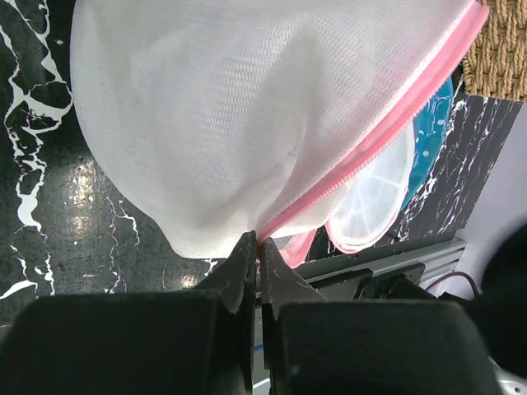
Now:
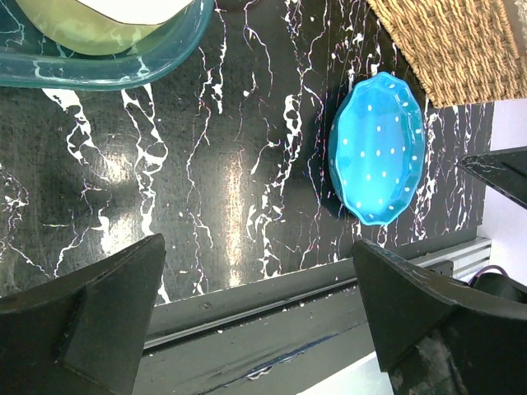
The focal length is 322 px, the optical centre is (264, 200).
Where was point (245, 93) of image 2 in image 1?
hidden
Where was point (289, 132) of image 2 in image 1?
hidden
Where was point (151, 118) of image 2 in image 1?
[41, 35]
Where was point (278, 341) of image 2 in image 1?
hidden
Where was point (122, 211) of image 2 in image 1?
out of view
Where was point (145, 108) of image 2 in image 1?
[29, 13]
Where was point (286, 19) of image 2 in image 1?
out of view
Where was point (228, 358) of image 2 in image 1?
hidden
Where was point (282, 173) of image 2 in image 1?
hidden
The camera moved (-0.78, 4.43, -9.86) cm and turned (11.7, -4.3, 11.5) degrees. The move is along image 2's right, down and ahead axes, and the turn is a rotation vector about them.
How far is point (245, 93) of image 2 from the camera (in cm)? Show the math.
In image 1: hidden, so can't triangulate
Estimated depth ≈ 31.4 cm
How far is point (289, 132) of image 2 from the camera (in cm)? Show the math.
In image 1: hidden, so can't triangulate
Estimated depth ≈ 35.2 cm
